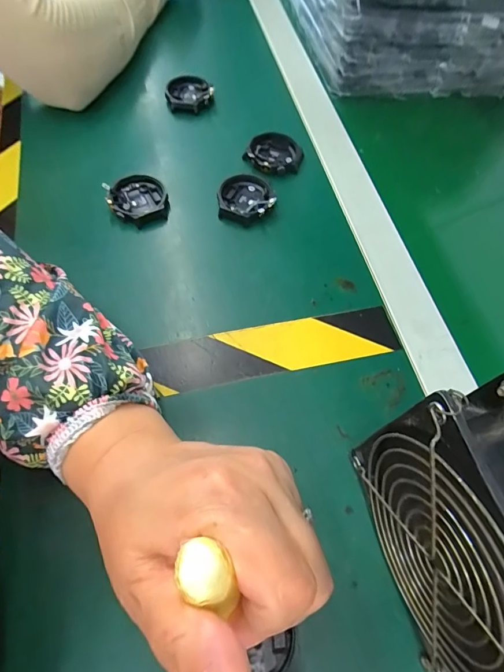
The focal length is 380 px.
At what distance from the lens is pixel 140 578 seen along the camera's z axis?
124mm

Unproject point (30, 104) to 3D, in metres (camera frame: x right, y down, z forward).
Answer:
(-0.224, -0.234, 0.385)

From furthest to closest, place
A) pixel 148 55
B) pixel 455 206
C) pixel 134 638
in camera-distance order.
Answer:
1. pixel 455 206
2. pixel 148 55
3. pixel 134 638

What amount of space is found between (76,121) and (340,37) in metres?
0.293

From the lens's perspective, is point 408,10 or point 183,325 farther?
point 408,10

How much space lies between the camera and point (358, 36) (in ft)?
1.302

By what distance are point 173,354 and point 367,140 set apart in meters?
0.414

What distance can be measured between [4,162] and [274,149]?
261 mm

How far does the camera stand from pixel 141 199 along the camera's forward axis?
34.1 cm

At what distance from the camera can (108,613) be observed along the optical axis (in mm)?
201

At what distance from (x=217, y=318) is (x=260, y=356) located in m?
0.045

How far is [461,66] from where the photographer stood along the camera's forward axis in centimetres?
44.4

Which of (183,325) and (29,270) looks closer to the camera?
(29,270)

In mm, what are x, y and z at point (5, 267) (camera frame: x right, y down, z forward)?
(-137, -38, 212)

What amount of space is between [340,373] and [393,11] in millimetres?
396

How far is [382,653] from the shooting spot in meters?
0.208

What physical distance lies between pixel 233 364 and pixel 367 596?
15.9cm

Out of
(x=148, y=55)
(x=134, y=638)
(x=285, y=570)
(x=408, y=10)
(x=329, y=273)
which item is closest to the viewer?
(x=285, y=570)

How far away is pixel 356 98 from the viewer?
45.9 centimetres

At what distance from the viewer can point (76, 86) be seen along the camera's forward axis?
433 mm

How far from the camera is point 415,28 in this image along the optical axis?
40.5 centimetres

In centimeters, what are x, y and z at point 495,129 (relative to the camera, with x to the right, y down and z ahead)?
(34.8, -29.5, 54.6)

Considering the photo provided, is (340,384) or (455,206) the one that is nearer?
(340,384)
